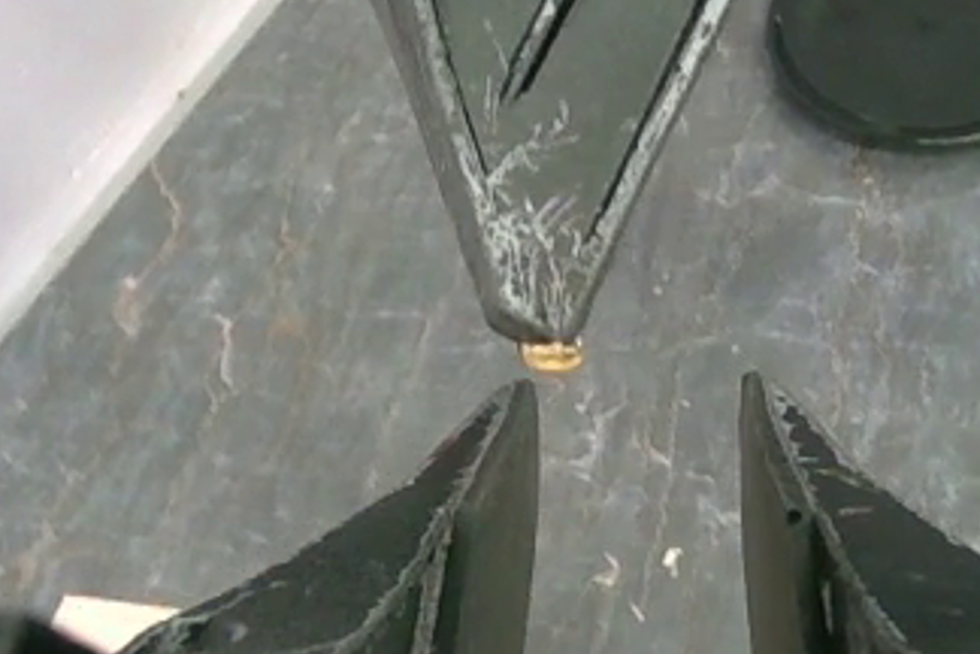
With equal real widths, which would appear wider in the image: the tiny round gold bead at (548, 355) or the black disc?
the tiny round gold bead

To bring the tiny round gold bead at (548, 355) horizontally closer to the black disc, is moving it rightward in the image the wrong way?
no

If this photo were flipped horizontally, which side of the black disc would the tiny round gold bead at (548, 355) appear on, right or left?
right

